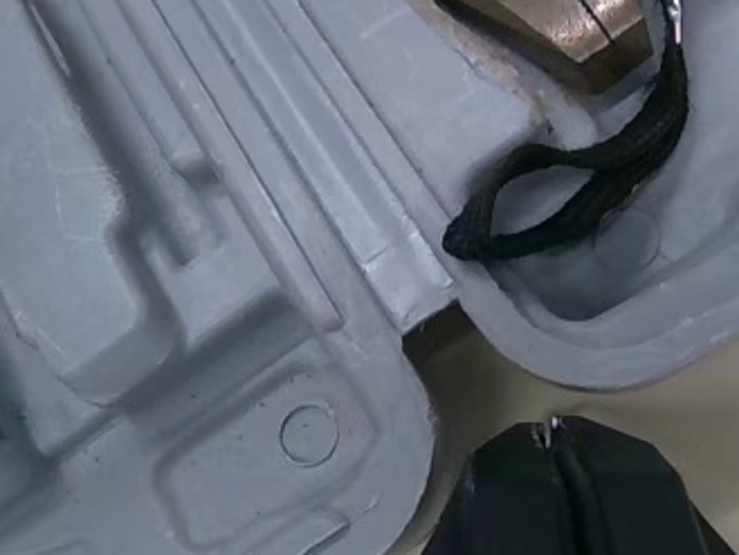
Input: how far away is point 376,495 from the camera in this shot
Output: About 0.091 m
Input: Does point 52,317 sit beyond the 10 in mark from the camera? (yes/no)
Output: No
